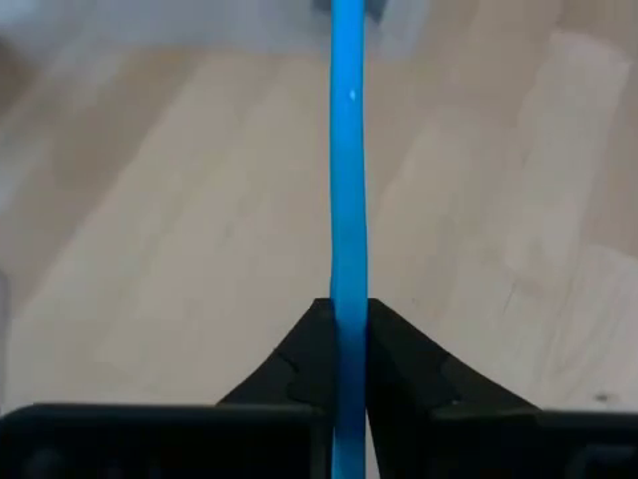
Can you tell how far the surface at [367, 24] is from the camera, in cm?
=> about 28.7 cm
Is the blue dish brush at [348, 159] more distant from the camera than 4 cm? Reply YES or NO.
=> YES
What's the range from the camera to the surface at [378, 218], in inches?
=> about 9.2 in
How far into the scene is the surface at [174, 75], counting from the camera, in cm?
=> about 27.0 cm
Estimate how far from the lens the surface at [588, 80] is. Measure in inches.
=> about 10.7 in
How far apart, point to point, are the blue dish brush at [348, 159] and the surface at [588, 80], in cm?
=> about 24.5 cm
